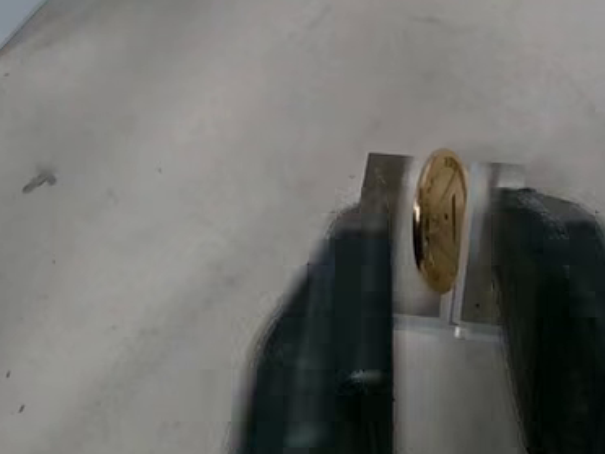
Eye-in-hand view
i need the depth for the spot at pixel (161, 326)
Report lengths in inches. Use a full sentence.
Along the camera's viewing axis, the spot at pixel (161, 326) is 5.2 inches out.

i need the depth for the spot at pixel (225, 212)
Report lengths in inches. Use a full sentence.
Along the camera's viewing axis, the spot at pixel (225, 212) is 5.4 inches out.

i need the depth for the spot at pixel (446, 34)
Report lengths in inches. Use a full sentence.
Along the camera's viewing axis, the spot at pixel (446, 34) is 5.4 inches out.

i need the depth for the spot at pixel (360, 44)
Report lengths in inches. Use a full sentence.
Along the camera's viewing axis, the spot at pixel (360, 44) is 5.6 inches out.

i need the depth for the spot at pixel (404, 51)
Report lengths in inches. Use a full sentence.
Along the camera's viewing axis, the spot at pixel (404, 51) is 5.5 inches out.

